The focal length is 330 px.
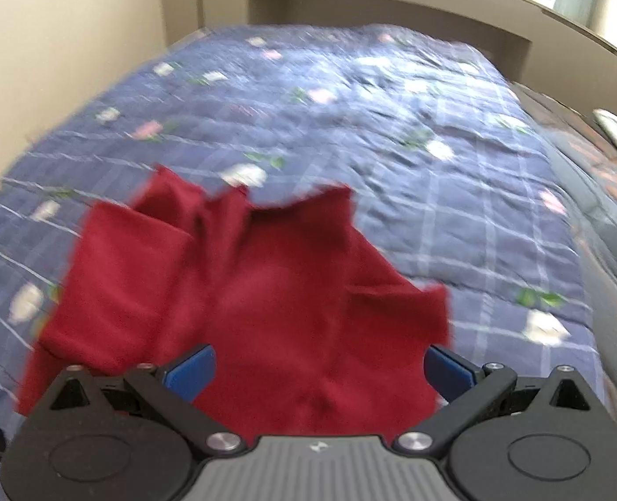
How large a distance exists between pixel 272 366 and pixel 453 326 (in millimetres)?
148

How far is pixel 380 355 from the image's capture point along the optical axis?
202 millimetres

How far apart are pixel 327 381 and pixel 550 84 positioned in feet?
5.549

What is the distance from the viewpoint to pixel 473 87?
59.3 centimetres

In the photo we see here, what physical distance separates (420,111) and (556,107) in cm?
70.7

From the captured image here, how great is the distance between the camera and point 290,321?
0.212 m

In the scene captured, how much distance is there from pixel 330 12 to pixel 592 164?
1.659 meters

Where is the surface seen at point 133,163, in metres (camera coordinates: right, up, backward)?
(-0.246, 0.124, -0.401)

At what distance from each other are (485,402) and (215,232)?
0.236 m

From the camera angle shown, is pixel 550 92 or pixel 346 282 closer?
pixel 346 282

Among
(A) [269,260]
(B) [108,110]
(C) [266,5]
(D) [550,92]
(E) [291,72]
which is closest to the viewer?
(A) [269,260]

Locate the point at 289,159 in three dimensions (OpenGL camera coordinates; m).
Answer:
(-0.024, 0.112, -0.393)

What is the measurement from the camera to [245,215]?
28.0cm

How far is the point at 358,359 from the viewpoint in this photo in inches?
7.94

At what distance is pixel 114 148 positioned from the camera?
1.410 ft

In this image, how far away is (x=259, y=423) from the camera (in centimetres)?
17.2

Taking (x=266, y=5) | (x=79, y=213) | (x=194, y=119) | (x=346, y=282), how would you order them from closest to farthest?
(x=346, y=282), (x=79, y=213), (x=194, y=119), (x=266, y=5)

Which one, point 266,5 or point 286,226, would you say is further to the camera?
point 266,5

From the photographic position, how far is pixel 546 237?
0.309 meters

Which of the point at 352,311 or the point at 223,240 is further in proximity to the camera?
the point at 223,240

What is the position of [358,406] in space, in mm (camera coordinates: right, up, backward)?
(30, -94, -181)

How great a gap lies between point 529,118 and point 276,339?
0.829 meters

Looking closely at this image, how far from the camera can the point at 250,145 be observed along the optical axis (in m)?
0.426
